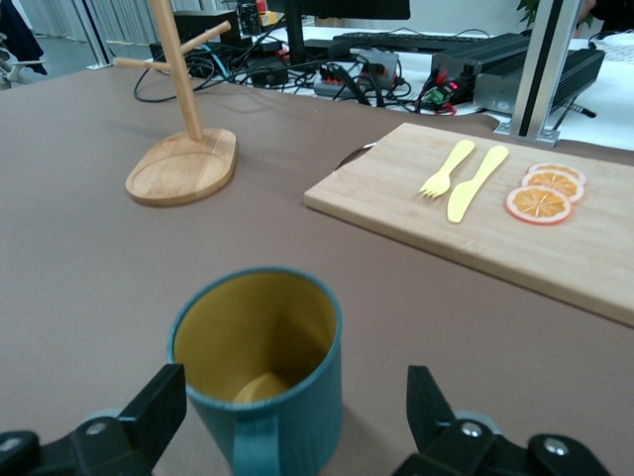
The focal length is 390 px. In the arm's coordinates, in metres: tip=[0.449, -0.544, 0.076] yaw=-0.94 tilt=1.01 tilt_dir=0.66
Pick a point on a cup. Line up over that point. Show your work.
Cup: pixel (256, 339)
Where the gripper would land: (307, 445)
Offset right in the image ≈ -0.033 m
Offset up in the image ≈ 0.064 m
Image right, in the arm's axes = (cos(yaw), sin(yaw)) = (cos(-0.94), sin(-0.94)) = (0.590, -0.808)
Image up, in the arm's axes = (-sin(yaw), cos(yaw)) = (0.808, 0.590)
Move = offset right × image right + offset up × image up = -0.033 × (0.590, -0.808) + 0.064 × (0.808, 0.590) = (0.032, 0.064) m
Target = tip + move = (0.449, -0.544) + (0.032, 0.064) = (0.481, -0.480) m
Distance to move = √(0.032² + 0.064²) = 0.072 m
Already lined up (within 0.02 m)? 0.072 ≥ 0.02, so no
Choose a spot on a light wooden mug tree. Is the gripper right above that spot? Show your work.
Light wooden mug tree: pixel (188, 166)
Where the gripper would land: (307, 445)
Offset right in the image ≈ -0.172 m
Offset up in the image ≈ 0.389 m
Image right, in the arm's axes = (cos(yaw), sin(yaw)) = (cos(-0.94), sin(-0.94)) = (0.590, -0.808)
Image up, in the arm's axes = (-sin(yaw), cos(yaw)) = (0.808, 0.590)
Move = offset right × image right + offset up × image up = -0.172 × (0.590, -0.808) + 0.389 × (0.808, 0.590) = (0.213, 0.368) m
Target = tip + move = (0.449, -0.544) + (0.213, 0.368) = (0.662, -0.176) m
Distance to move = √(0.213² + 0.368²) = 0.425 m
Lined up (within 0.02 m)? 0.425 ≥ 0.02, so no
